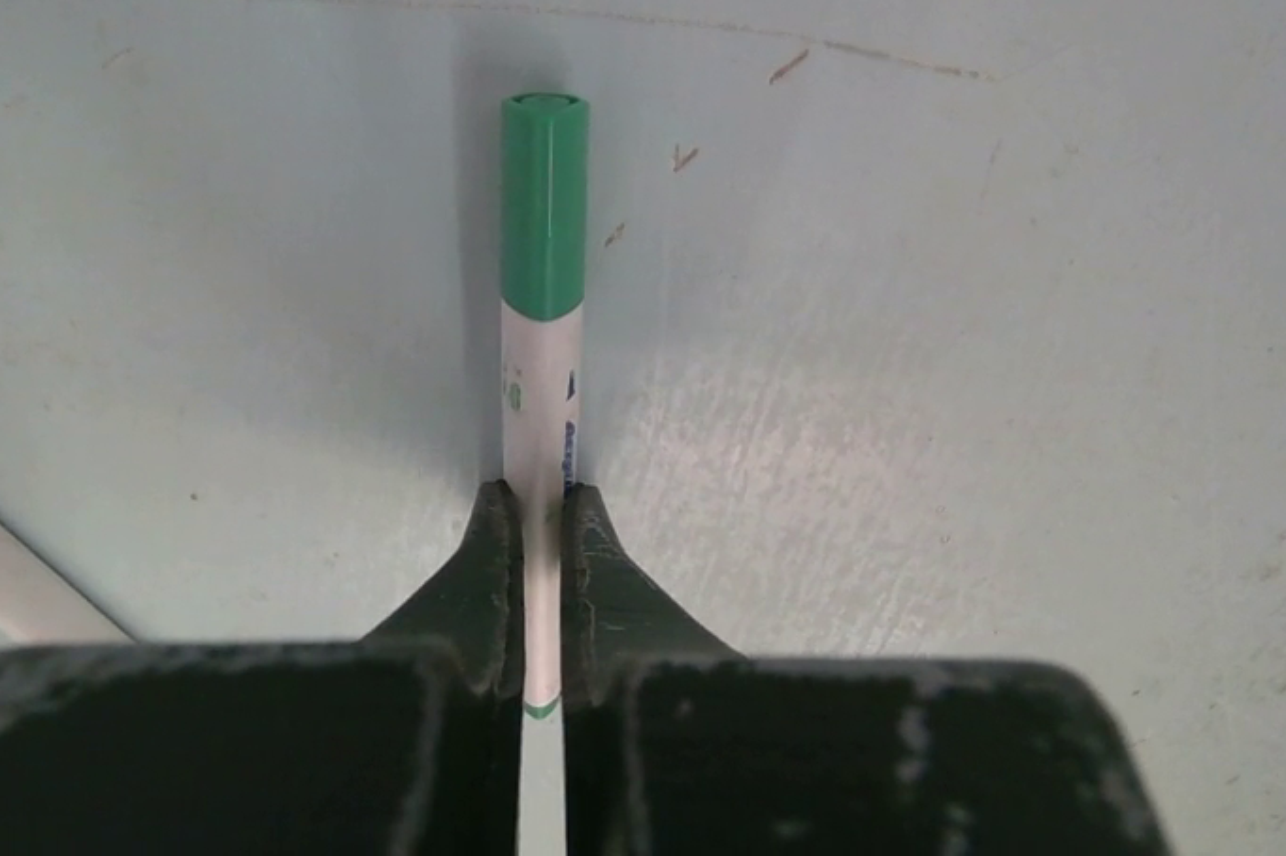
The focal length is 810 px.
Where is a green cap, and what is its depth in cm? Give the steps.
Pixel: (544, 195)
Edge pixels: (544, 93), (544, 321)
Span in the image = 321 − 93 = 228 px
Real span ≈ 3.2 cm
Distance from the camera = focal length × real span / span in the image = 810 × 3.2 / 228 = 11.4 cm
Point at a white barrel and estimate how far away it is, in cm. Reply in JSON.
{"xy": [542, 391], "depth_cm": 12.9}
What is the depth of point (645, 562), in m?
0.163
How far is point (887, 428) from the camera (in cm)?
14.9
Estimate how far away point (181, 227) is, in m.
0.124
